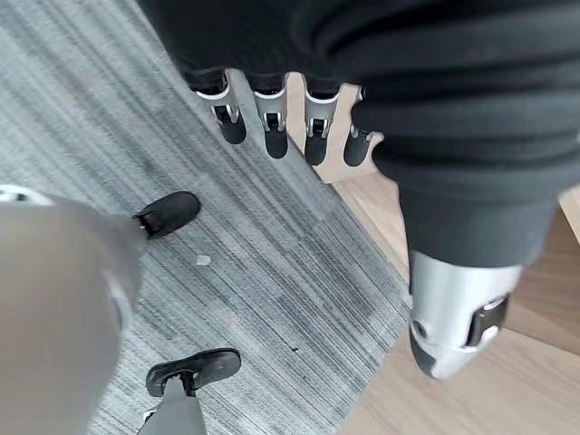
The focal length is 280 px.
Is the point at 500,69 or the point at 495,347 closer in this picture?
the point at 500,69

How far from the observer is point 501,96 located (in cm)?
4.4

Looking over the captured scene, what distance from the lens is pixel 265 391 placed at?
2.200ft

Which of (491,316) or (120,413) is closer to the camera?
(491,316)

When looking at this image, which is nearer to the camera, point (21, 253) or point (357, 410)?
point (21, 253)

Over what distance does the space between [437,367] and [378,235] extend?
2.015ft

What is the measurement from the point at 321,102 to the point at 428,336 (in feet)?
0.392

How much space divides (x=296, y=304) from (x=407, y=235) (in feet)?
2.076

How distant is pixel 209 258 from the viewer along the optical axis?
61.9 cm

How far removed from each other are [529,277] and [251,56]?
2.310 ft

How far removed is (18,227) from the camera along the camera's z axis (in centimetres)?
18.9

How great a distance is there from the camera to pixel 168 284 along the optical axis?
1.966 feet

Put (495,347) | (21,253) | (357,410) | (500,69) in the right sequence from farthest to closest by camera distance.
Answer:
(357,410) → (495,347) → (21,253) → (500,69)

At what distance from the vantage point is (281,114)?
0.158 metres

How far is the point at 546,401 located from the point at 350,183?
1.619 ft

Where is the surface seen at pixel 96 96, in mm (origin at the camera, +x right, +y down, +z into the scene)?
(-383, -263, 542)

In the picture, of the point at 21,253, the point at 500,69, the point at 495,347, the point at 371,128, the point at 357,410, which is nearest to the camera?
the point at 500,69

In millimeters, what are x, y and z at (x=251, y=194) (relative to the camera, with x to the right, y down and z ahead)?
(-102, -89, 635)

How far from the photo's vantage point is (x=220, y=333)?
0.635 m

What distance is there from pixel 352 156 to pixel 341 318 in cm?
61.0

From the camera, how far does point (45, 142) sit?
52.5 centimetres

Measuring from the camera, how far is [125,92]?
1.820ft

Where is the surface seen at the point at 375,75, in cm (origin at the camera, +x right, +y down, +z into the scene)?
(1.5, -3.1, 5.5)
